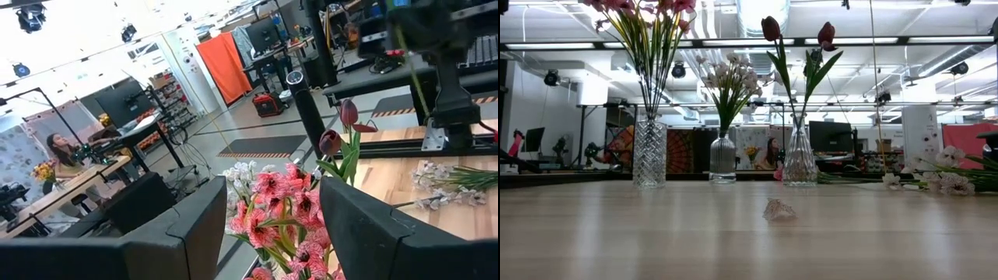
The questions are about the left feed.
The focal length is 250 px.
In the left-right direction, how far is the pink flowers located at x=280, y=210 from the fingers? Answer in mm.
Approximately 14mm right.

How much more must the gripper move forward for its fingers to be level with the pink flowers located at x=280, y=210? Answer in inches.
About 3.3in, forward only.

